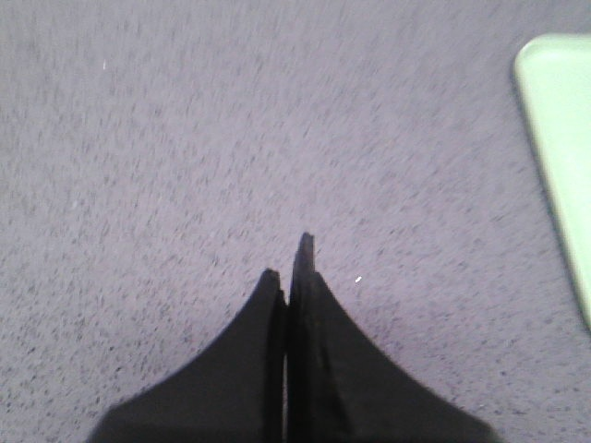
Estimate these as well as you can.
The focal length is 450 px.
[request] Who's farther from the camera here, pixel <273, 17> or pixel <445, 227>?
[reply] pixel <273, 17>
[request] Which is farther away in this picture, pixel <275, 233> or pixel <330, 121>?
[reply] pixel <330, 121>
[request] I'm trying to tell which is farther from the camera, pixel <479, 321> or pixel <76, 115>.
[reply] pixel <76, 115>
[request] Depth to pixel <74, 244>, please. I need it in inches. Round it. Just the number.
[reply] 12
